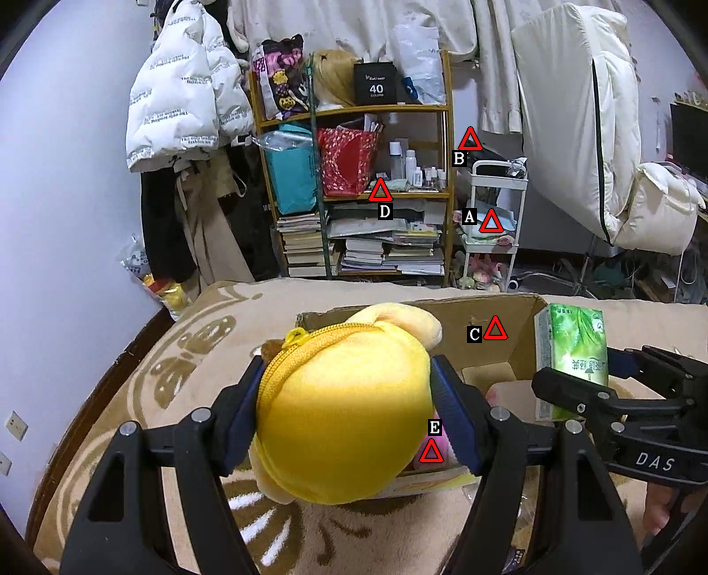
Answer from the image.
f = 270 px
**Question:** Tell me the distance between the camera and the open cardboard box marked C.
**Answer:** 10.1 inches

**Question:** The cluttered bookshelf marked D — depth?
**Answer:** 37.6 inches

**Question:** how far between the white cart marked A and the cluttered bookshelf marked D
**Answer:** 16.4 inches

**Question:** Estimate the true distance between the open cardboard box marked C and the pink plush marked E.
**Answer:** 5.8 inches

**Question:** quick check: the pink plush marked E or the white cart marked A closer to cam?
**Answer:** the pink plush

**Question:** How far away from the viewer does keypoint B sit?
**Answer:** 38.4 inches

